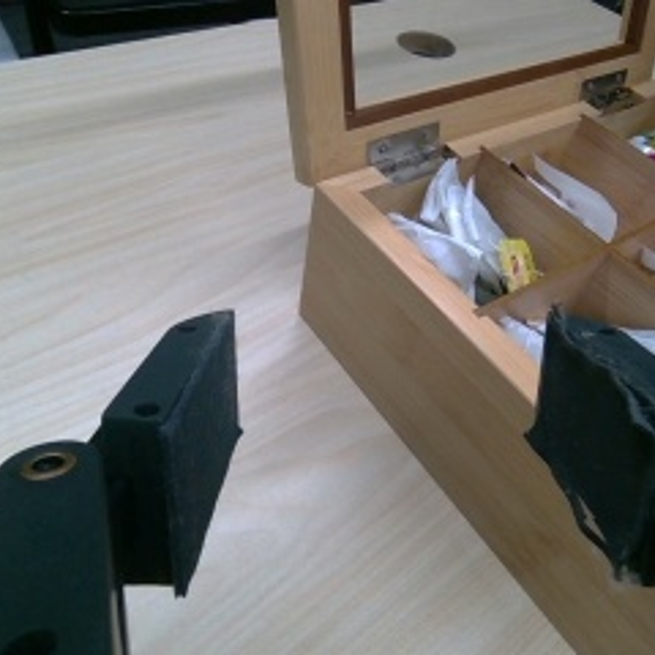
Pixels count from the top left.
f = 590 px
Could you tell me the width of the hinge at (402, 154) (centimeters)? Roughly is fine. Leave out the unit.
2
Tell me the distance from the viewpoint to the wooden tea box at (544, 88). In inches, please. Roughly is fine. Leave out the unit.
11
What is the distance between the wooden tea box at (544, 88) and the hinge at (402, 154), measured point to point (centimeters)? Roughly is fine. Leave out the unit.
9
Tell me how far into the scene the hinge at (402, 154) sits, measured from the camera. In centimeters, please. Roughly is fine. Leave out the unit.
24
